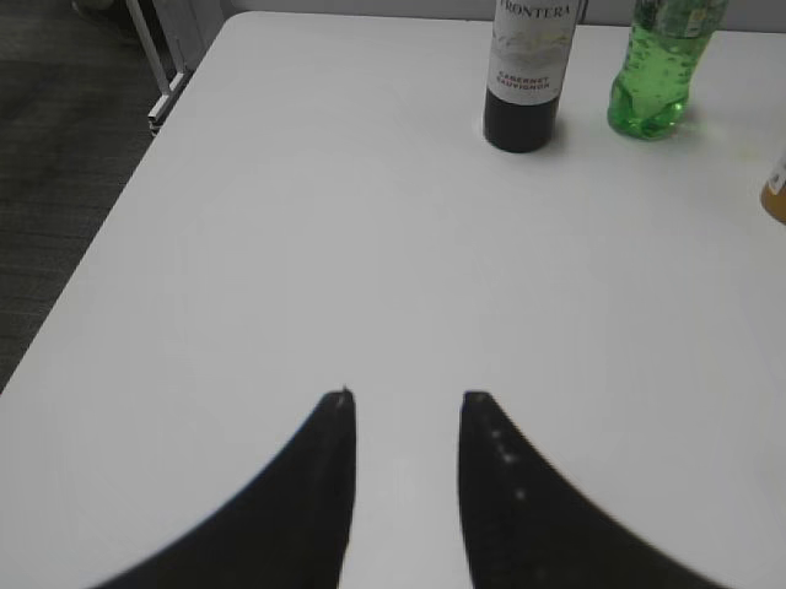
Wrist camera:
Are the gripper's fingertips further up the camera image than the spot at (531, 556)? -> Yes.
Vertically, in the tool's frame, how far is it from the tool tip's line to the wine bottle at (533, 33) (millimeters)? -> Up: 84mm.
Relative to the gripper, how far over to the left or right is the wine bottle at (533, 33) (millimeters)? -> Right: 92mm.
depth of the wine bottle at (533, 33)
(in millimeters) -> 426mm.
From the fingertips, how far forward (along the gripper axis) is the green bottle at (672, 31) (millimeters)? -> 391mm.
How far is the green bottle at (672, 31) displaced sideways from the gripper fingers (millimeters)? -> Right: 202mm.
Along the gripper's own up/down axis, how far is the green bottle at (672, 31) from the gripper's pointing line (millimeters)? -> Up: 86mm.
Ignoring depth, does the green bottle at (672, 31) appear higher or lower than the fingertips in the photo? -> Higher.
